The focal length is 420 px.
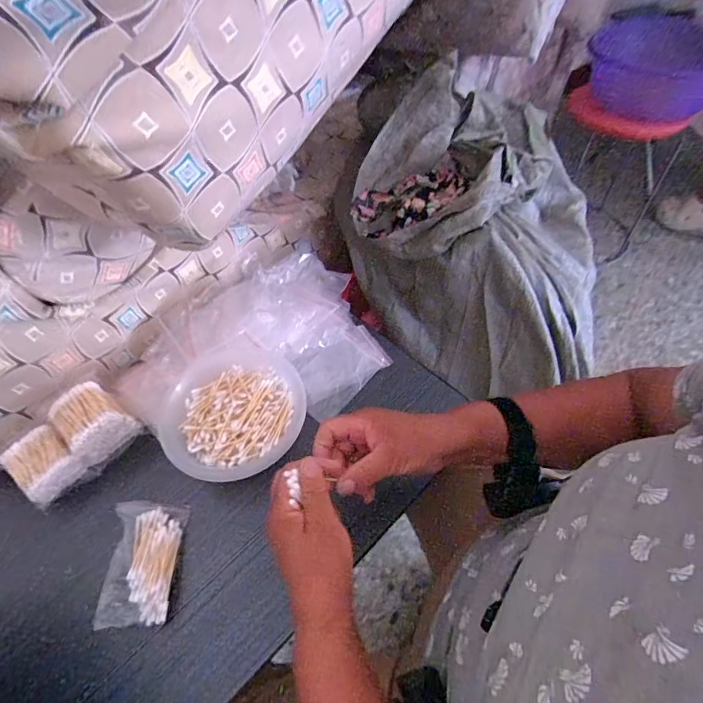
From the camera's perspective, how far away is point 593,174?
152.6cm

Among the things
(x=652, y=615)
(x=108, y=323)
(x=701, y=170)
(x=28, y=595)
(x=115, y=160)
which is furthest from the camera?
(x=701, y=170)

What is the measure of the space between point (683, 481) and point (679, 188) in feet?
5.43

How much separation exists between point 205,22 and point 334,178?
0.52m

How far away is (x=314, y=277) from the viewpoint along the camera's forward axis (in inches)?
25.88

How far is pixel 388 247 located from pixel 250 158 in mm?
317

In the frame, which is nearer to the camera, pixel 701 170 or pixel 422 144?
pixel 422 144

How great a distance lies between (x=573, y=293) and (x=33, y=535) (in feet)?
2.79

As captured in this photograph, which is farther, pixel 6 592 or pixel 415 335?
pixel 415 335

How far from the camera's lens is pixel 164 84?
319 mm

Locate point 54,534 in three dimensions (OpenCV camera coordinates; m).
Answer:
(-0.336, 0.207, 0.477)

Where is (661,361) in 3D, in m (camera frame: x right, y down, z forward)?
(0.867, 0.027, 1.175)

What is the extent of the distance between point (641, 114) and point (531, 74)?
391 millimetres

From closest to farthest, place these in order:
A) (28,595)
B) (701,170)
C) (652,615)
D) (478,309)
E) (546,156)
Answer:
1. (652,615)
2. (28,595)
3. (478,309)
4. (546,156)
5. (701,170)

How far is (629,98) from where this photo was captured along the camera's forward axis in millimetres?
1202

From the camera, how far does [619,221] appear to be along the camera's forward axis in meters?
1.60

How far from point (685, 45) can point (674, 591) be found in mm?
1506

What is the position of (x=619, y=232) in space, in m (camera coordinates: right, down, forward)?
(0.978, -0.434, 1.532)

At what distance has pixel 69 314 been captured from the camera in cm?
49.9

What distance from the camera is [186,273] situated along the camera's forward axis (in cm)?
59.9

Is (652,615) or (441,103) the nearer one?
(652,615)

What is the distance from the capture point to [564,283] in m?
0.72

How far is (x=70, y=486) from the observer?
0.50m
